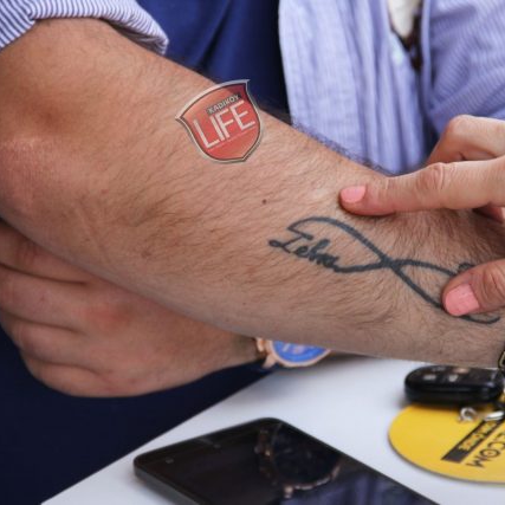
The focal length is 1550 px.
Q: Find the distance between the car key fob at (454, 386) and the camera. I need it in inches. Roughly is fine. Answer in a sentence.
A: From the lens, the car key fob at (454, 386) is about 37 in away.
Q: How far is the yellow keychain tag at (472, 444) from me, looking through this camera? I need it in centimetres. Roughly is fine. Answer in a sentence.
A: The yellow keychain tag at (472, 444) has a depth from the camera of 91 cm.
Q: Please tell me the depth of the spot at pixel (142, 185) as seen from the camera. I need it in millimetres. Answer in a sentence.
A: The distance from the camera to the spot at pixel (142, 185) is 845 mm.
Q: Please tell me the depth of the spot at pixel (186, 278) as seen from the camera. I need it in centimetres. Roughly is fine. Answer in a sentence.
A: The distance from the camera to the spot at pixel (186, 278) is 85 cm.
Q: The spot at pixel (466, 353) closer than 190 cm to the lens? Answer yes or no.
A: Yes
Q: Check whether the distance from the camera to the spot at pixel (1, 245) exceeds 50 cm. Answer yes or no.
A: Yes
